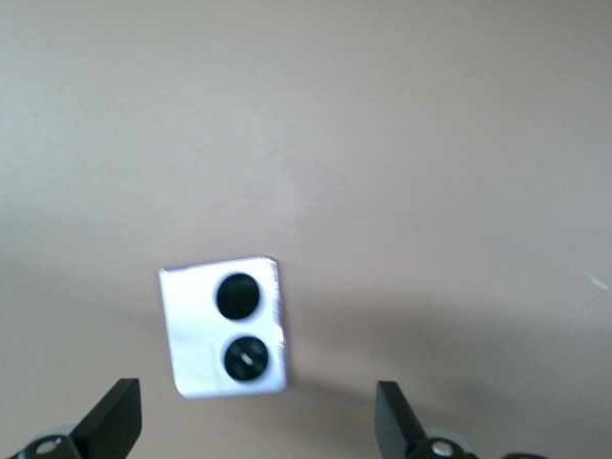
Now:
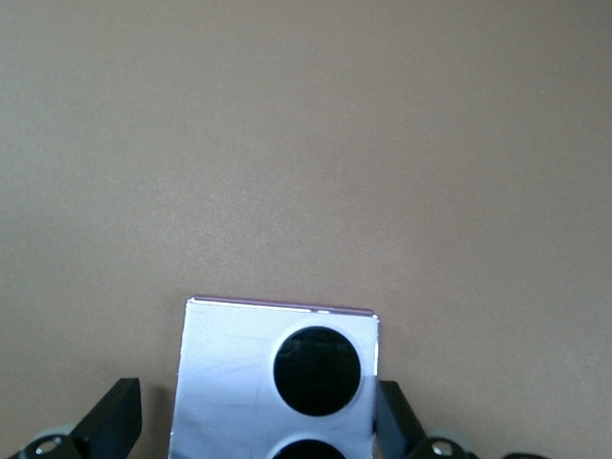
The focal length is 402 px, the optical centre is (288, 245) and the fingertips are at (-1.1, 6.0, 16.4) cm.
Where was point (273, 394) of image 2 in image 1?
[216, 314]
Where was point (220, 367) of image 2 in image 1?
[185, 305]
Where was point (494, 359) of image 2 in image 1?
[355, 267]
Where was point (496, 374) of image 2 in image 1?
[357, 276]
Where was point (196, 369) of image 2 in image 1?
[172, 309]
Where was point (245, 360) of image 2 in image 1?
[196, 298]
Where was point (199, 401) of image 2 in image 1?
[179, 326]
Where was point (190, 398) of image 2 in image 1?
[174, 325]
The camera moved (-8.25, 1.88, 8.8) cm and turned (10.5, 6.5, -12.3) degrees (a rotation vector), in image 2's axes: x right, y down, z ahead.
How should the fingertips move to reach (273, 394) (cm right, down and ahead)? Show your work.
Same point in image 1: (216, 314)
Lens distortion: small
Corrected for the turn = (216, 314) rotated by (-10.5, -6.5, 12.3) degrees = (141, 372)
Shift in x = 141 - 273 = -132 px
Pixels from centre = 141 - 288 = -147 px
Depth = (focal length · move right - pixels from centre · move ahead) / shift = (402 · (-8.25) - (-147) · 8.8) / (-132) = (-3316.5 - (-1293.6)) / (-132) = -2022.9 / (-132) = 15.3 cm
Right of the camera = (x - centre x) · depth / focal length = (273 - 288) · 15.3 / 402 = -0.6 cm
Down from the camera = (y - centre y) · depth / focal length = (394 - 245) · 15.3 / 402 = 5.7 cm
Offset = (right, down, depth) - fingertips = (-0.6, 5.7, 15.3) - (-1.1, 6.0, 16.4) = (0.5, -0.3, -1.1) cm
Between the fingers? yes
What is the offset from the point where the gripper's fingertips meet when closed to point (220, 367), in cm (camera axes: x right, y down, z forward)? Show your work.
Same point in image 1: (185, 305)
Lens distortion: small
Corrected for the turn = (185, 305) rotated by (-10.5, -6.5, 12.3) degrees = (110, 356)
Shift in x = 110 - 220 = -110 px
Pixels from centre = 110 - 288 = -178 px
Depth = (focal length · move right - pixels from centre · move ahead) / shift = (402 · (-8.25) - (-178) · 8.8) / (-110) = (-3316.5 - (-1566.4)) / (-110) = -1750.1 / (-110) = 15.9 cm
Right of the camera = (x - centre x) · depth / focal length = (220 - 288) · 15.9 / 402 = -2.7 cm
Down from the camera = (y - centre y) · depth / focal length = (367 - 245) · 15.9 / 402 = 4.8 cm
Offset = (right, down, depth) - fingertips = (-2.7, 4.8, 15.9) - (-1.1, 6.0, 16.4) = (-1.6, -1.2, -0.5) cm
Between the fingers? maybe
